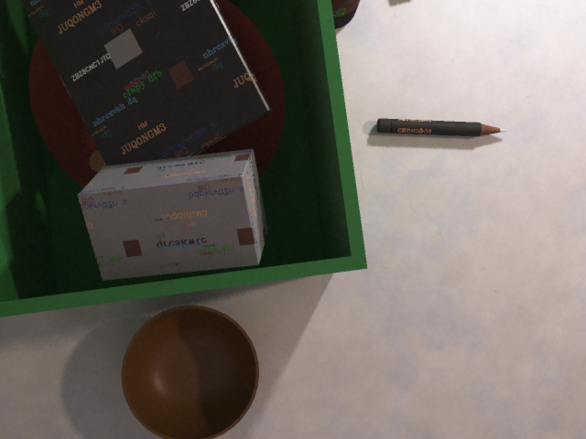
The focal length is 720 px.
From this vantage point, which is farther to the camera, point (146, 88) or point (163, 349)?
point (163, 349)

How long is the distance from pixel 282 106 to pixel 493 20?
0.298 meters

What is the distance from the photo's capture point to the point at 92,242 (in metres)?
0.562

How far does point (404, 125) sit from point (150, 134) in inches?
11.52

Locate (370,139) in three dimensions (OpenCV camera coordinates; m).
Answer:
(0.084, -0.087, 0.780)

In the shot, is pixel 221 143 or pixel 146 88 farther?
pixel 221 143

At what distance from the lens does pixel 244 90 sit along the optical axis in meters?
0.573

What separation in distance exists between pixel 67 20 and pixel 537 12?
508 mm

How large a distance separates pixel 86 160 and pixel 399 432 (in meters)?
0.425

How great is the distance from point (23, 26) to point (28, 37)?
0.017 metres

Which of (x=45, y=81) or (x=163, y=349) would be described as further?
(x=163, y=349)

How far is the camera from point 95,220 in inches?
21.82

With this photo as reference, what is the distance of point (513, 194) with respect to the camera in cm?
78.4

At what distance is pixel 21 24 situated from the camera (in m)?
0.737

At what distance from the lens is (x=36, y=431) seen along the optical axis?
0.740 metres

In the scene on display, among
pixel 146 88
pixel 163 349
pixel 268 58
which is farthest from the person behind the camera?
pixel 163 349

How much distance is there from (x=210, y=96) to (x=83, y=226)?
0.253m

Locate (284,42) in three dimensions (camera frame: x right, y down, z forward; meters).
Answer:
(-0.009, -0.193, 0.780)

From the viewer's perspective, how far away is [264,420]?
752mm

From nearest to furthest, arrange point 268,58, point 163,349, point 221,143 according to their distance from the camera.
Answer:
point 268,58
point 221,143
point 163,349

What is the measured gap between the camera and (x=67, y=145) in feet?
2.250

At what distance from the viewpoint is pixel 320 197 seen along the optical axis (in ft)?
2.386

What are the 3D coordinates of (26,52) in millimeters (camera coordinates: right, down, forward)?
(-272, -171, 741)
